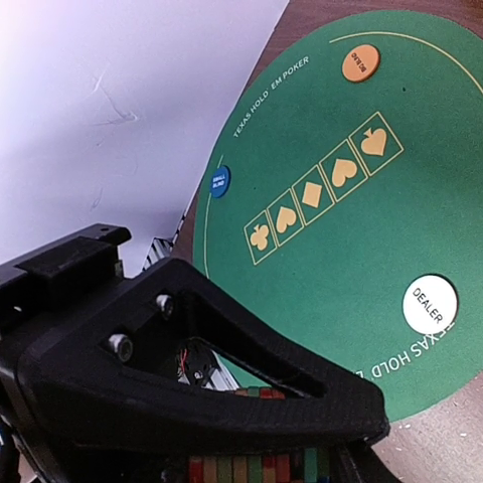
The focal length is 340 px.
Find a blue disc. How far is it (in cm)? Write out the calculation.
Location: (218, 181)
Edges: (217, 197), (225, 165)
Size in pixels = √((225 - 217)² + (197 - 165)²) = 33 px
Actual size ≈ 5.1 cm
Distance from the camera = focal length × actual size / size in pixels = 340 × 5.1 / 33 = 52.5 cm
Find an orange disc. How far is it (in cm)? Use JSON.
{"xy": [361, 62], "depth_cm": 33.4}
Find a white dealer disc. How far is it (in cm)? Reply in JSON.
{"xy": [430, 305], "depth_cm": 24.6}
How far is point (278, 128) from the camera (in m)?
0.431
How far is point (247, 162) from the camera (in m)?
0.471
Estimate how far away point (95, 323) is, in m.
0.069
